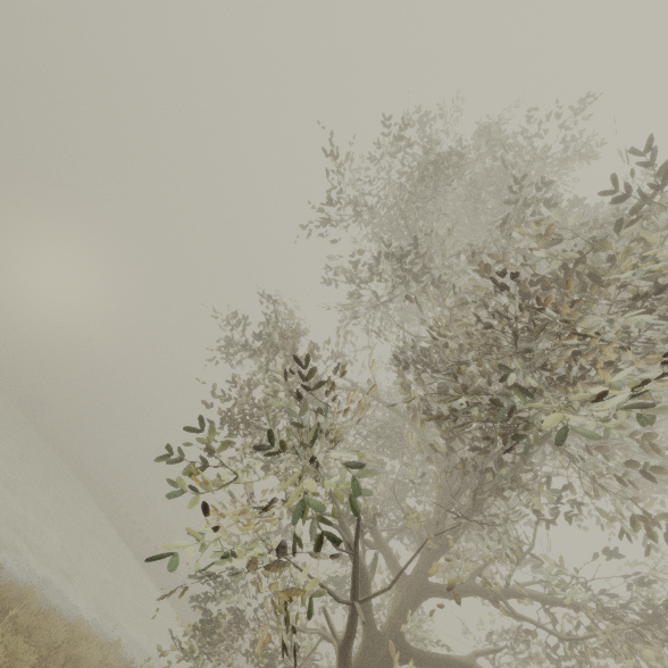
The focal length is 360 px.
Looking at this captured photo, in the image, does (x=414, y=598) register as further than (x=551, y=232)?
Yes

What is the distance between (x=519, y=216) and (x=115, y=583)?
25.3 meters

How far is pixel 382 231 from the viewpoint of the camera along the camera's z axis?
37.1 feet

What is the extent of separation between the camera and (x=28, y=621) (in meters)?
7.18

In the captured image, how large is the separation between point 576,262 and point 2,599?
11822mm

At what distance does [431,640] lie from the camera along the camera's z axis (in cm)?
866

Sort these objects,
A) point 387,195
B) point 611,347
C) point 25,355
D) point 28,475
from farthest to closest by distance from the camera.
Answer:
point 25,355 → point 28,475 → point 387,195 → point 611,347

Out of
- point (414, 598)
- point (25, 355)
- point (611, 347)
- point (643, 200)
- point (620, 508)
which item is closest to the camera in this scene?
point (611, 347)

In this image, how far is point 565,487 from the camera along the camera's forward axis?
16.4ft

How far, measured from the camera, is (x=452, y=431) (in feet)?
17.4

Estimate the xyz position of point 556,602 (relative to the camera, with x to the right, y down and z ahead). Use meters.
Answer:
(3.68, 4.45, 5.86)

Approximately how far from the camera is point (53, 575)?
12740 mm

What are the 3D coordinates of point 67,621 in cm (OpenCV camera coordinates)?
(-709, 768, 948)

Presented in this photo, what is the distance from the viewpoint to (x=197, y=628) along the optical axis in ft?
26.1

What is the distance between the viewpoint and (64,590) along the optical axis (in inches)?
484

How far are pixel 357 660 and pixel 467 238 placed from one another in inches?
375

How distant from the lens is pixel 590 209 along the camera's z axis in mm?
9487

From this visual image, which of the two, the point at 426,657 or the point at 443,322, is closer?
the point at 443,322

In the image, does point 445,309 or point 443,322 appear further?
point 445,309
